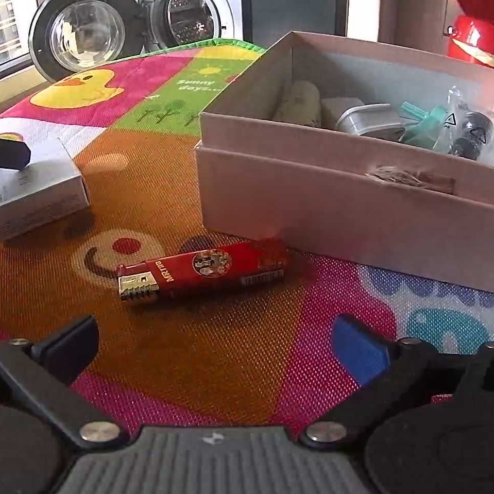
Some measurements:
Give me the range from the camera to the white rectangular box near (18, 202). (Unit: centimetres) 20.3
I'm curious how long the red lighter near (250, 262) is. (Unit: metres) 0.080
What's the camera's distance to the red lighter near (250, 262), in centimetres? 17.6
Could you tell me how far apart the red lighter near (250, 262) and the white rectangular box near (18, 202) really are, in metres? 0.137
